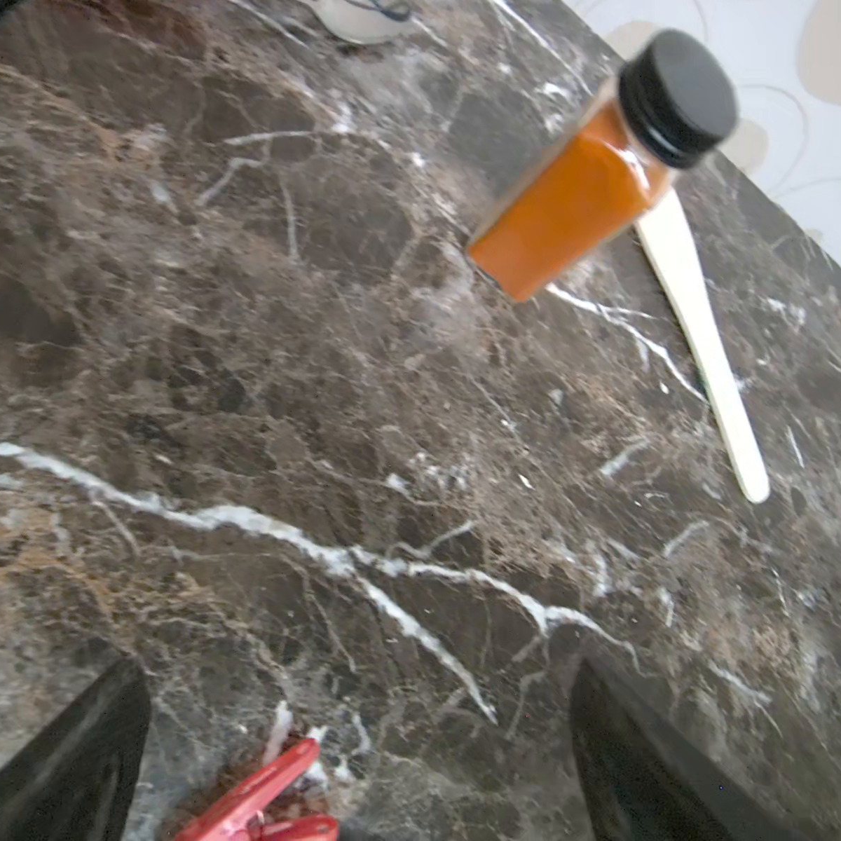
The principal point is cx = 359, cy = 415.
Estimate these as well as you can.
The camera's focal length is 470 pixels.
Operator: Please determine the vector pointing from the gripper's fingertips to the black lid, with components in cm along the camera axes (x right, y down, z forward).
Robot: (10.6, -15.0, 6.0)
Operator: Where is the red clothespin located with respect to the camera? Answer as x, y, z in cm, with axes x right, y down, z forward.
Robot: (-2.9, 11.0, 15.1)
